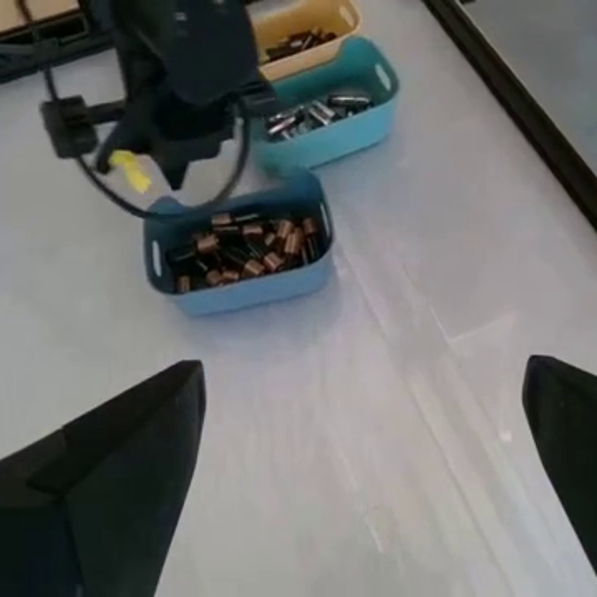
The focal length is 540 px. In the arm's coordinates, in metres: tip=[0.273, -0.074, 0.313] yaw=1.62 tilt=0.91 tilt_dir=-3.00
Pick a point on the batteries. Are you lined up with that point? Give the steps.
Batteries: at (242, 246)
Where the gripper would land if lowered straight down: (381, 556)
Gap right in the picture: about -0.108 m
Gap up in the picture: about 0.253 m
Picture right, in the arm's axes = (cos(yaw), sin(yaw)) = (cos(1.62), sin(1.62)) = (-0.049, 0.999)
Picture up, in the arm's axes = (-sin(yaw), cos(yaw)) = (-0.999, -0.049)
Move = gap right * picture right + gap up * picture up = -0.108 * (-0.049, 0.999) + 0.253 * (-0.999, -0.049) = (-0.247, -0.120) m
Goal = tip + move = (0.273, -0.074) + (-0.247, -0.120) = (0.026, -0.194) m
Length of the move = sqrt((-0.247)^2 + (-0.120)^2) = 0.275 m
Lined up (within 0.02 m)? 0.275 >= 0.02, so no
